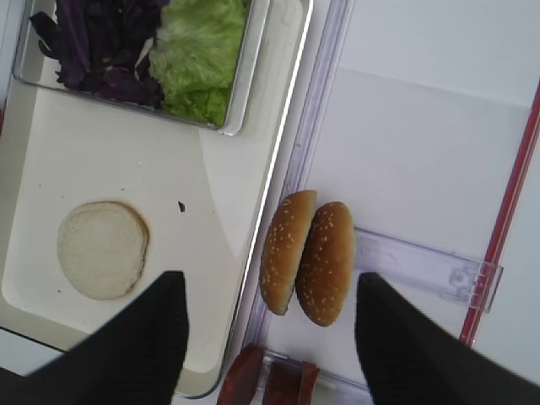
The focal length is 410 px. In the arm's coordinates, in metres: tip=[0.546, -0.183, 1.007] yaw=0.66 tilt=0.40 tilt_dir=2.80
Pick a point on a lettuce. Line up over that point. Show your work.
Lettuce: at (194, 55)
Spot straight below the gripper: (323, 227)
Gap right in the picture ≈ -0.108 m
Gap up in the picture ≈ 0.131 m
Picture right, in the arm's axes = (cos(yaw), sin(yaw)) = (cos(0.66), sin(0.66)) = (0.790, 0.613)
Picture up, in the arm's axes = (-sin(yaw), cos(yaw)) = (-0.613, 0.790)
Move = gap right × picture right + gap up × picture up = -0.108 × (0.790, 0.613) + 0.131 × (-0.613, 0.790) = (-0.166, 0.037) m
New position = tip + move = (0.546, -0.183) + (-0.166, 0.037) = (0.380, -0.146) m
Length of the move = √((-0.166)² + 0.037²) = 0.170 m
Lined up before the move (within 0.02 m)? 0.170 ≥ 0.02, so no
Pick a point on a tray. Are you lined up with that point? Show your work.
Tray: at (73, 151)
Spot straight below the gripper: (323, 227)
Gap right in the picture ≈ -0.242 m
Gap up in the picture ≈ 0.056 m
Picture right, in the arm's axes = (cos(yaw), sin(yaw)) = (cos(0.66), sin(0.66)) = (0.790, 0.613)
Picture up, in the arm's axes = (-sin(yaw), cos(yaw)) = (-0.613, 0.790)
Move = gap right × picture right + gap up × picture up = -0.242 × (0.790, 0.613) + 0.056 × (-0.613, 0.790) = (-0.226, -0.104) m
New position = tip + move = (0.546, -0.183) + (-0.226, -0.104) = (0.320, -0.287) m
Length of the move = √((-0.226)² + (-0.104)²) = 0.249 m
Lined up (within 0.02 m)? 0.249 ≥ 0.02, so no
